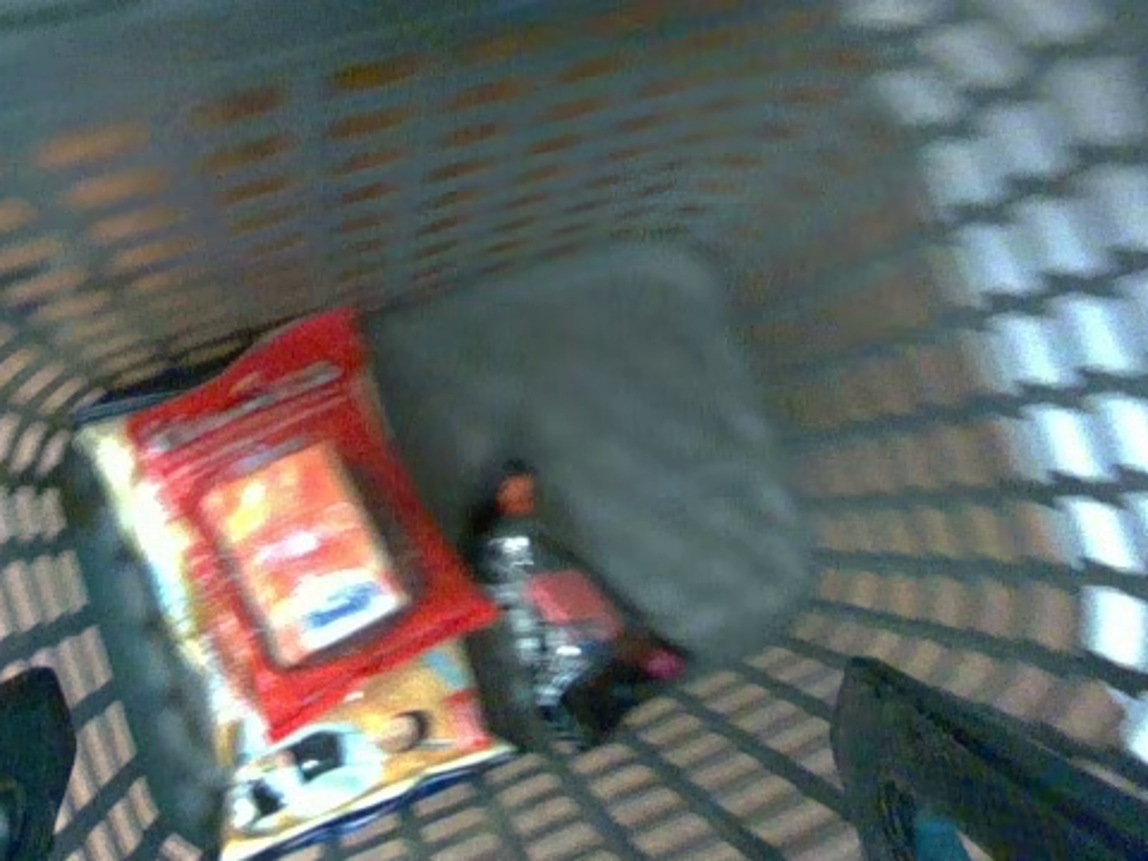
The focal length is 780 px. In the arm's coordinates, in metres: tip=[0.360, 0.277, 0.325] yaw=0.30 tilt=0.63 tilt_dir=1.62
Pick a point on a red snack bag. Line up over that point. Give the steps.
Red snack bag: at (338, 589)
Where the gripper would land: (352, 595)
Gap right in the picture ≈ -0.006 m
Gap up in the picture ≈ 0.003 m
Picture right, in the arm's axes = (cos(yaw), sin(yaw)) = (cos(0.30), sin(0.30)) = (0.955, 0.296)
Picture up, in the arm's axes = (-sin(yaw), cos(yaw)) = (-0.296, 0.955)
Move = gap right × picture right + gap up × picture up = -0.006 × (0.955, 0.296) + 0.003 × (-0.296, 0.955) = (-0.007, 0.001) m
New position = tip + move = (0.360, 0.277) + (-0.007, 0.001) = (0.353, 0.278) m
Length of the move = √((-0.007)² + 0.001²) = 0.007 m
Lined up before moving (within 0.02 m)? 0.007 < 0.02, so yes
